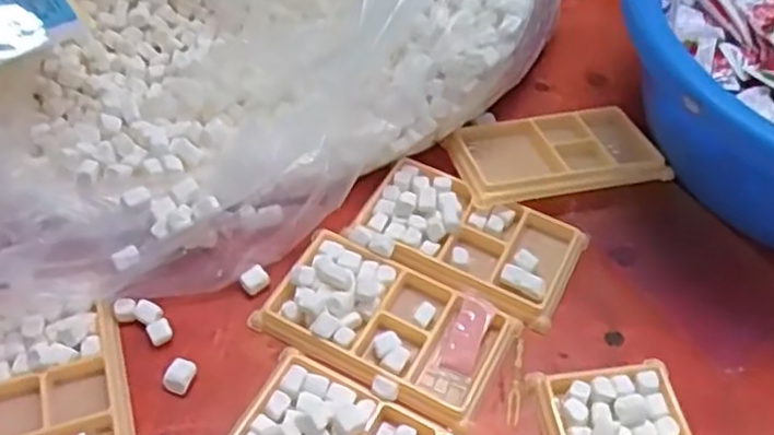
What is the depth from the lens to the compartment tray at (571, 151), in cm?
50.1
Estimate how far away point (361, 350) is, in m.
0.417
